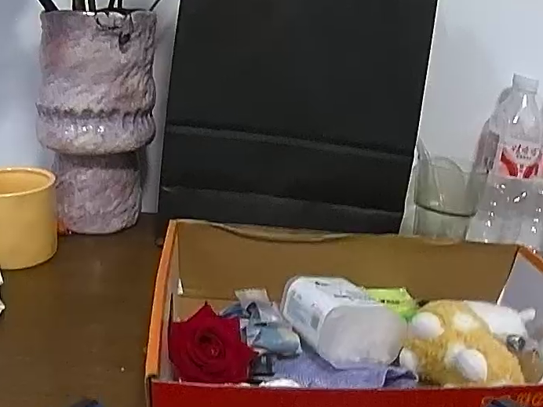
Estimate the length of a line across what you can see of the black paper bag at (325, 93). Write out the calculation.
Physical size ≈ 24.9 cm
Endpoints: (170, 71), (421, 107)
Apparent size = √((421 − 170)² + (107 − 71)²) = 254 px
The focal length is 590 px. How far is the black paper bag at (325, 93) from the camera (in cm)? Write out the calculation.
Depth = focal length × physical size / apparent size = 590 × 24.9 / 254 = 57.8 cm
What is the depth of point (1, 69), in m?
0.639
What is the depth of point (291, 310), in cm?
44.9
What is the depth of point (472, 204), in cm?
66.7
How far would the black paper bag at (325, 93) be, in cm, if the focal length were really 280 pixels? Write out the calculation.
Depth = focal length × physical size / apparent size = 280 × 24.9 / 254 = 27.4 cm
